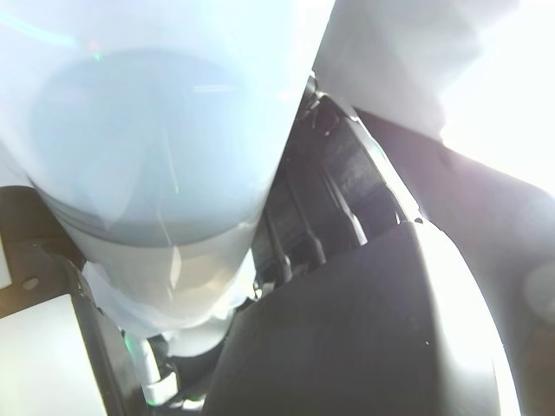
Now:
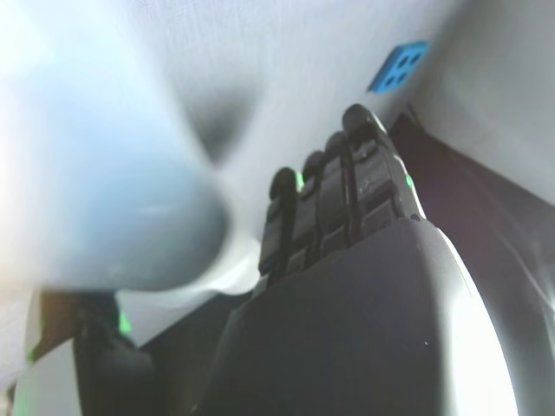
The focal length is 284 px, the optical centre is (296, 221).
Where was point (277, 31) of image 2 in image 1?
out of view
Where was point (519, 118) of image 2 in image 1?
[353, 55]
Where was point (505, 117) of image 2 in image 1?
[343, 57]
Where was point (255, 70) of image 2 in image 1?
out of view
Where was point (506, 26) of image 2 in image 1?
out of view
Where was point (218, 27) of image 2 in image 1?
out of view
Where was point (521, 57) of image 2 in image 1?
out of view
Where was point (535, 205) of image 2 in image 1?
[385, 130]
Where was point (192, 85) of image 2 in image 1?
out of view
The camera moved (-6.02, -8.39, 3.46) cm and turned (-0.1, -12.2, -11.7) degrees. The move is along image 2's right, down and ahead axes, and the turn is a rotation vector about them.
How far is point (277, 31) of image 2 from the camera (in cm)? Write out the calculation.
In image 1: out of view, so can't triangulate
Depth by eye ≈ 14.5 cm
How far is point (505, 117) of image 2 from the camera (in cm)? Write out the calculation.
In image 1: (343, 57)
Lens distortion: small
With the camera's turn undone = (343, 57) rotated by (0.1, 12.2, 11.7) degrees = (444, 64)
Shift in x = 444 - 505 = -61 px
Pixels from centre = 444 - 296 = 148 px
Depth = (focal length * move right - pixels from centre * move ahead) / shift = (284 * (-6.02) - 148 * 3.46) / (-61) = (-1709.68 - 512.08) / (-61) = -2221.76 / (-61) = 36.4 cm
